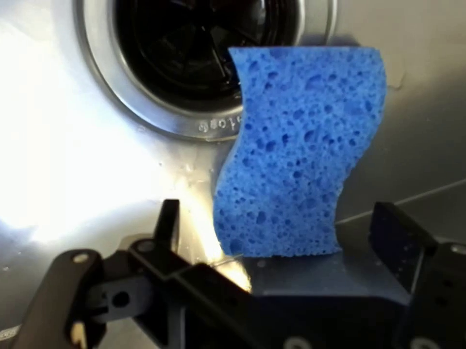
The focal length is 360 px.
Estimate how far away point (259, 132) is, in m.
0.170
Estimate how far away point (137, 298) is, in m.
0.116
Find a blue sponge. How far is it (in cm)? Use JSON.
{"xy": [314, 87], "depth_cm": 16.2}
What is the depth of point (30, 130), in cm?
18.6
